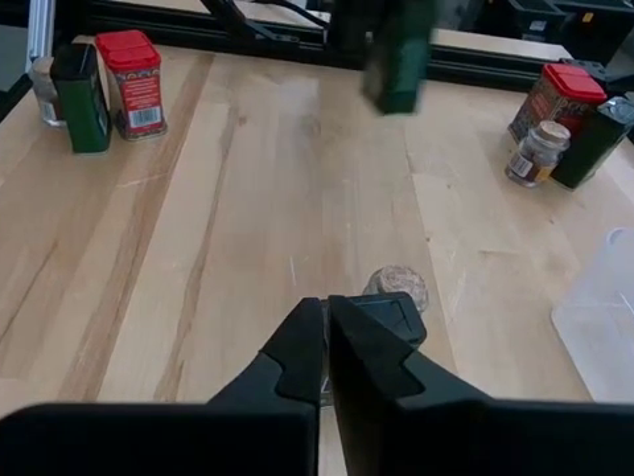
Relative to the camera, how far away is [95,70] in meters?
0.36

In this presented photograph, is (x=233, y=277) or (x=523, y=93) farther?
(x=523, y=93)

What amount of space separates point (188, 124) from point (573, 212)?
16.09 inches

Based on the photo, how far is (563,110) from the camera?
0.46 metres

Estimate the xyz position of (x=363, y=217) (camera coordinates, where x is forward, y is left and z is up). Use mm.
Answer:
(397, -42, 19)

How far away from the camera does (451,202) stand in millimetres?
431

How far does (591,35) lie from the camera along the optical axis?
2.26m

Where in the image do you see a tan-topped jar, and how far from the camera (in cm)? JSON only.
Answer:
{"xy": [394, 280], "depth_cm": 27.7}

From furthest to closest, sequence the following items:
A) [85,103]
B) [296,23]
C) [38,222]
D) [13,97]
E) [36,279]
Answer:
[296,23] > [13,97] > [85,103] > [38,222] > [36,279]

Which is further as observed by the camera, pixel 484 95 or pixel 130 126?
pixel 484 95

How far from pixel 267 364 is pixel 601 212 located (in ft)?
1.63

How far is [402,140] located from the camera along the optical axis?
491mm

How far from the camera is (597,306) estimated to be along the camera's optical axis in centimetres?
32.8

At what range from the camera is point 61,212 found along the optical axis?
33.9 centimetres

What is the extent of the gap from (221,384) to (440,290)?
0.19 meters

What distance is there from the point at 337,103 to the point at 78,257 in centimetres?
34.6

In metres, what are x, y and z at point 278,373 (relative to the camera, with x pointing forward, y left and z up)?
(0.065, 0.006, -0.021)

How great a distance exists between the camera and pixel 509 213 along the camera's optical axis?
0.44m
